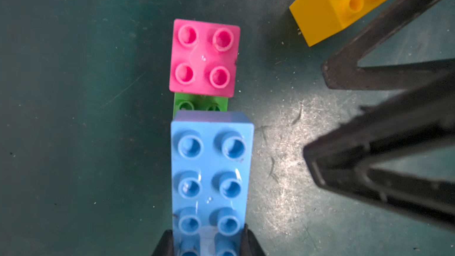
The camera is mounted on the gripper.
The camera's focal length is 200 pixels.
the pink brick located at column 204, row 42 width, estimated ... 3cm
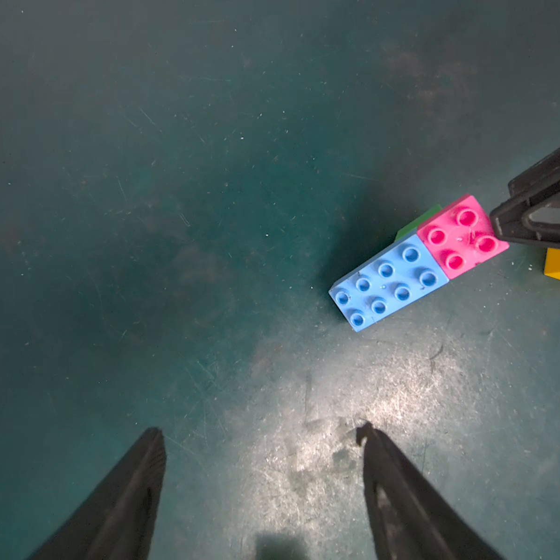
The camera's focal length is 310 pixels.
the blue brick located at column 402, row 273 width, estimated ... 3cm
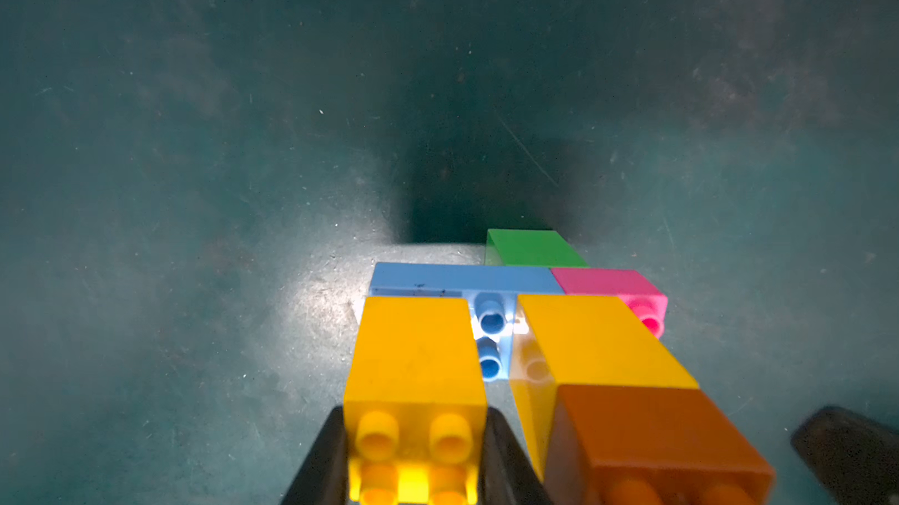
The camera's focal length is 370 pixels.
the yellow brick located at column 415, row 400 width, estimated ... 3cm
